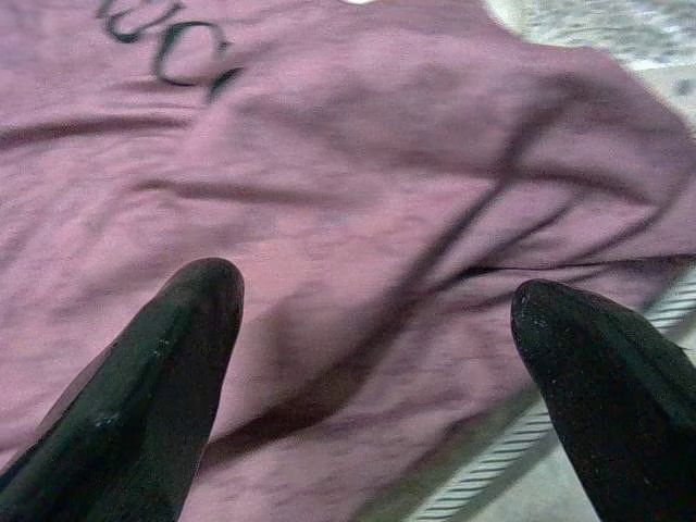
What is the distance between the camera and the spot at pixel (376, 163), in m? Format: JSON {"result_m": 0.134}
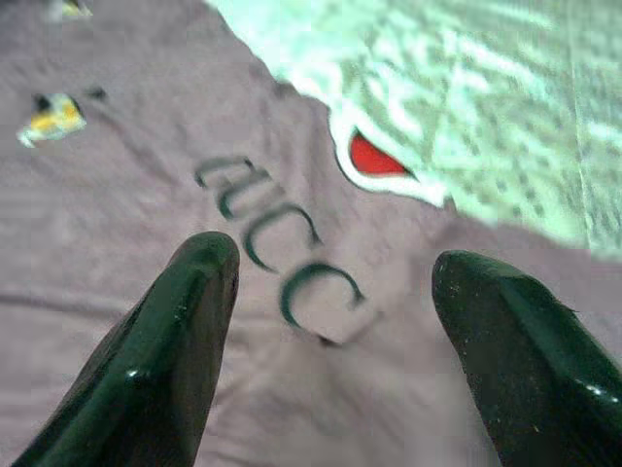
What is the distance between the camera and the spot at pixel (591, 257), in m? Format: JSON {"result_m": 0.207}
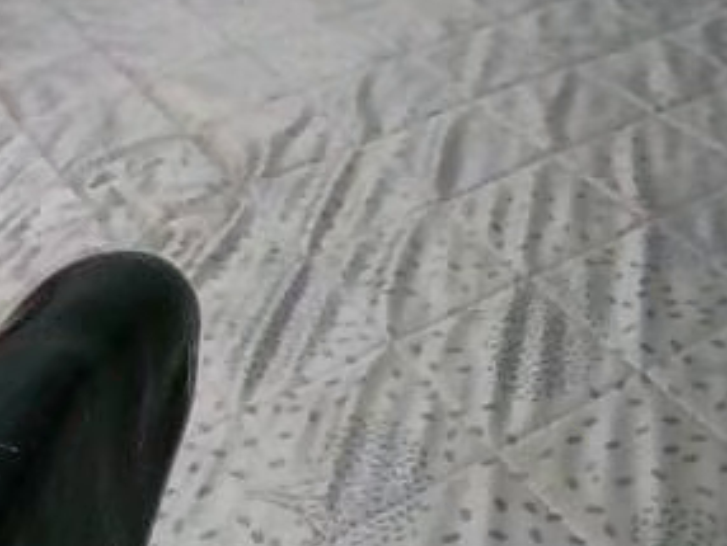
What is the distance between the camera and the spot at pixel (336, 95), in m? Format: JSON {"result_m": 0.823}
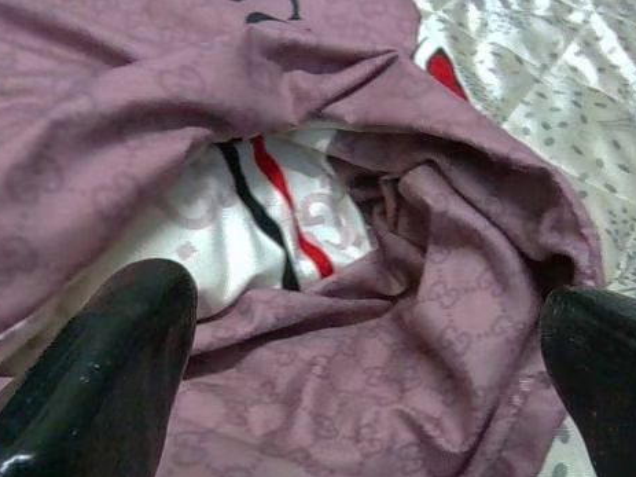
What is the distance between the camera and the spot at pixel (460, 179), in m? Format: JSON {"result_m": 0.184}
